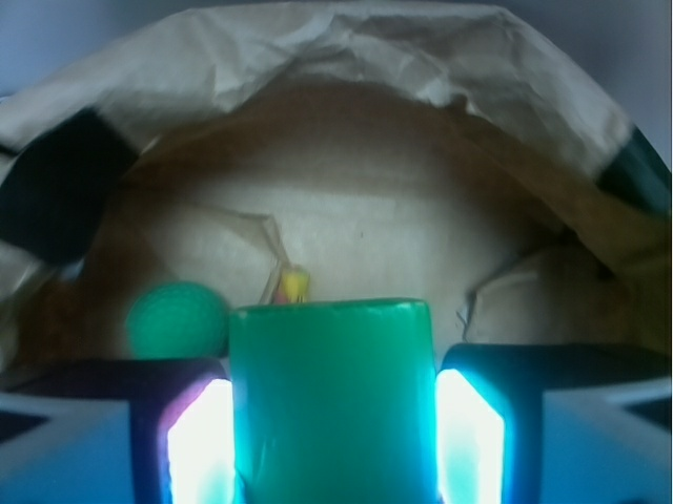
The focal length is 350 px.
Input: What is the depth value of pixel (541, 17)?
Output: 17.4 cm
Input: Pixel (59, 47) and pixel (541, 17): distance?
Output: 25.4 cm
Input: Say the depth of pixel (101, 313).
Output: 16.7 cm
Input: distance camera pixel (552, 273)
Output: 18.2 cm
Input: Where along the depth axis is pixel (513, 328), counting from the camera?
Output: 18.3 cm
Input: Pixel (552, 273) to pixel (158, 242), how far?
Output: 20.8 cm
Input: How far away does pixel (158, 242) sit from the point where this was shot?
Output: 17.0 cm
Input: Is pixel (64, 45) less than 12 cm away from where the picture was taken? Return a boolean.
Output: false
